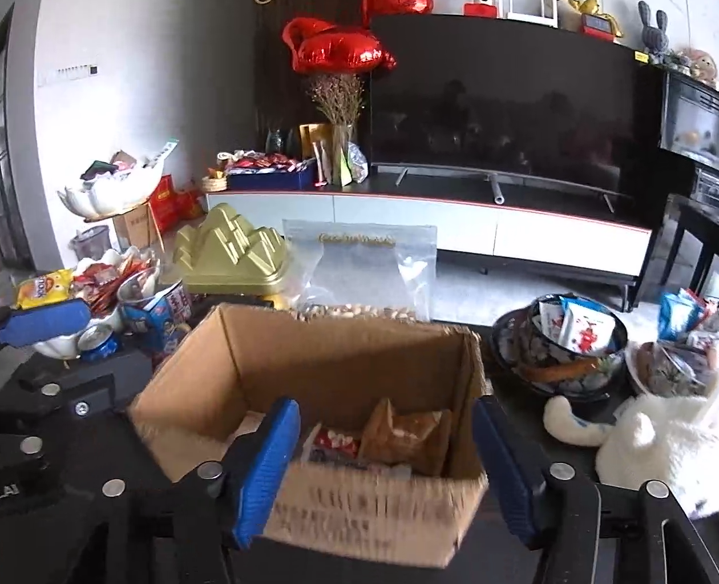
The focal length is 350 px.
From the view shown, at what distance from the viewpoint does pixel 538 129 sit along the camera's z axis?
124.5 centimetres

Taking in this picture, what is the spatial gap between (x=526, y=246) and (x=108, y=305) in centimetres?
131.3

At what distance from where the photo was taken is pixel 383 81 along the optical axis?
1.33 metres

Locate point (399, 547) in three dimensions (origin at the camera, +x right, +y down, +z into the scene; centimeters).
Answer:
(2.5, 18.1, 20.2)

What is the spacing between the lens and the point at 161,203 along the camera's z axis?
7.215 feet

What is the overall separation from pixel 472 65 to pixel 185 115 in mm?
2326

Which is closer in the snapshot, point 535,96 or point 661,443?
point 661,443

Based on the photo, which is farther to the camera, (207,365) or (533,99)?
(533,99)

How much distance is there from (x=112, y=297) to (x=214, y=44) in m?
3.20

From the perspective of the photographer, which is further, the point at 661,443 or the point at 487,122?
the point at 487,122

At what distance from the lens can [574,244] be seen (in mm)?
1169

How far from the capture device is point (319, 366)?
32.0 cm

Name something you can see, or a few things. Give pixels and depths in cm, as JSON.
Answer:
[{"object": "red-and-white packet", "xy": [331, 442], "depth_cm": 32.4}]

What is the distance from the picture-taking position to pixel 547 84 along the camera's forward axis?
112.7 centimetres

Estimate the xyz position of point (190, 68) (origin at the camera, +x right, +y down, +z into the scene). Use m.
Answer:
(-1.451, -1.876, 2.264)

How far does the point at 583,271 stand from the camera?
1.21 metres

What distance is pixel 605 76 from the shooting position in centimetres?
100.4

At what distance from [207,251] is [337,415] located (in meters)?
0.29
